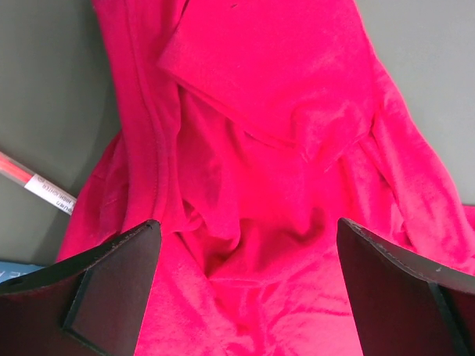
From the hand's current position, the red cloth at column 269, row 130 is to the right.
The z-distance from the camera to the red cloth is 22 cm.
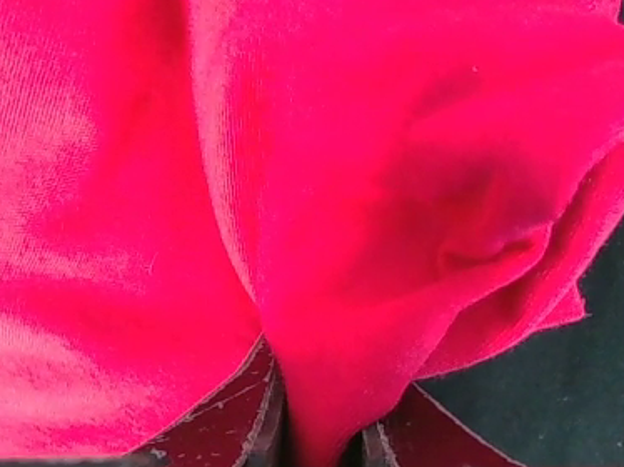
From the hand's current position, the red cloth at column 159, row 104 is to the left.
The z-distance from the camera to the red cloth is 14 cm.
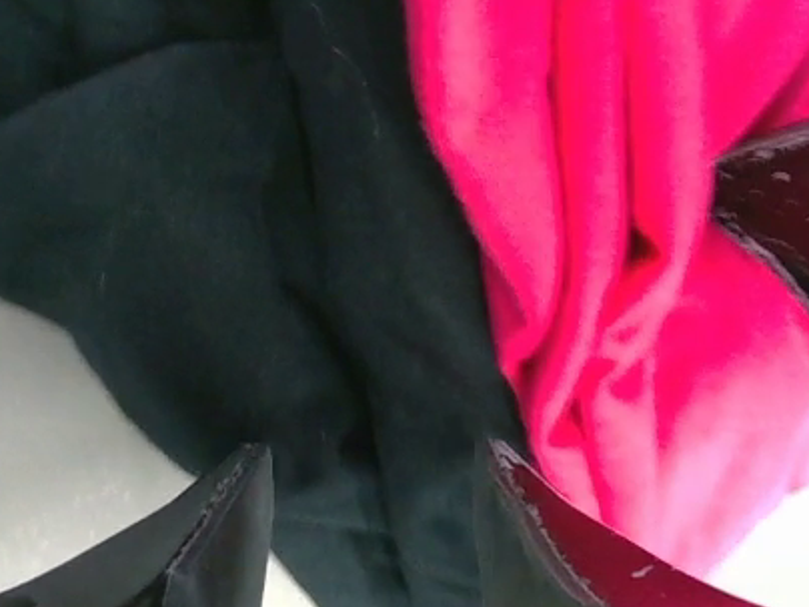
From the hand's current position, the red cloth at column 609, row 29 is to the right.
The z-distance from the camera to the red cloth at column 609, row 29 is 13 cm.
